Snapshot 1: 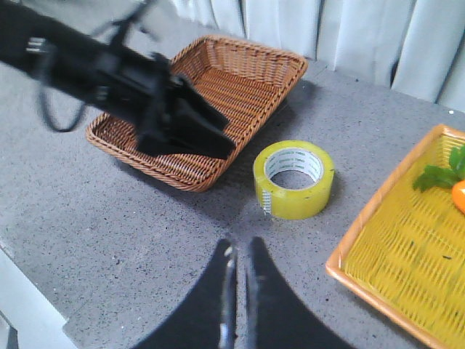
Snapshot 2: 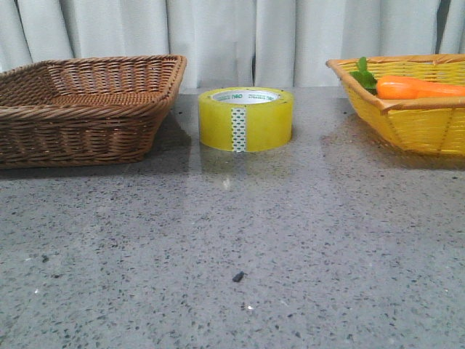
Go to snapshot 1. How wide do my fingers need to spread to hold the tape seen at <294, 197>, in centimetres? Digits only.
10.7
